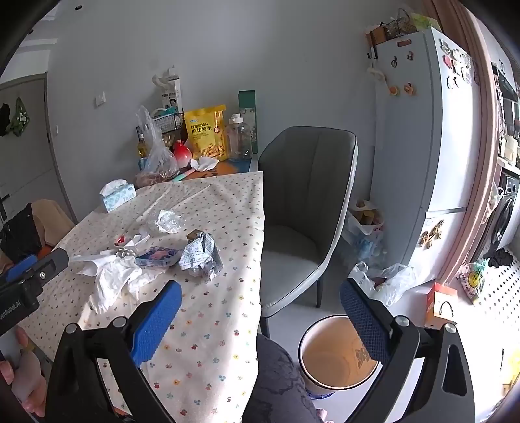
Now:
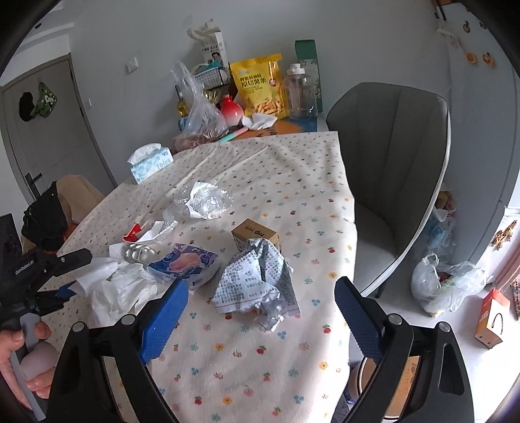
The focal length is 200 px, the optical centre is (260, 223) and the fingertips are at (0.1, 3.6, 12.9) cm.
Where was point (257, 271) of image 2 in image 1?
[201, 247]
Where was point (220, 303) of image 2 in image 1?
[183, 263]
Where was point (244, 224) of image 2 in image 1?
[194, 231]
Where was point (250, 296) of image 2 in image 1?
[198, 259]
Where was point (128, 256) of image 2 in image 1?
[118, 255]
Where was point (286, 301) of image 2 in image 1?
[216, 263]
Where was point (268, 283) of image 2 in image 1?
[206, 253]
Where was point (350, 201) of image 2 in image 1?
[261, 218]
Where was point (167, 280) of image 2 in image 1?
[149, 265]
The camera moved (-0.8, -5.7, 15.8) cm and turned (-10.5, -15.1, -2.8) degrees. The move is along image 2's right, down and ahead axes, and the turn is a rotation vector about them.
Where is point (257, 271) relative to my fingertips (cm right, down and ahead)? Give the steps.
In image 1: (201, 247)
Lens distortion: small
Corrected for the turn = (201, 247) rotated by (10.5, 15.1, 2.8) degrees = (255, 208)
Disparity in y = 208 - 271 = -63 px
Pixels from centre = 208 - 223 = -15 px
Depth = (focal length * move down - pixels from centre * move ahead) / disparity = (200 * (-5.7) - (-15) * 15.8) / (-63) = (-1140 - (-237)) / (-63) = -903 / (-63) = 14.3 cm
Right of the camera = (x - centre x) * depth / focal length = (257 - 260) * 14.3 / 200 = -0.2 cm
Down from the camera = (y - centre y) * depth / focal length = (271 - 223) * 14.3 / 200 = 3.4 cm
From the fingertips = (right, down, depth) - fingertips = (-0.2, 3.4, 14.3) - (0.1, 3.6, 12.9) = (-0.3, -0.2, 1.4) cm
Between the fingers? maybe
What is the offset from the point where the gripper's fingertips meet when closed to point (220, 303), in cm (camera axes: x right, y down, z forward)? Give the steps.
In image 1: (183, 263)
Lens distortion: small
Corrected for the turn = (183, 263) rotated by (10.5, 15.1, 2.8) degrees = (239, 222)
Disparity in y = 222 - 303 = -81 px
Pixels from centre = 222 - 223 = -1 px
Depth = (focal length * move down - pixels from centre * move ahead) / disparity = (200 * (-5.7) - (-1) * 15.8) / (-81) = (-1140 - (-15.8)) / (-81) = -1124.2 / (-81) = 13.9 cm
Right of the camera ≈ -2.9 cm
Down from the camera ≈ 6.0 cm
From the fingertips = (right, down, depth) - fingertips = (-2.9, 6.0, 13.9) - (0.1, 3.6, 12.9) = (-3.0, 2.4, 1.0) cm
Between the fingers? no
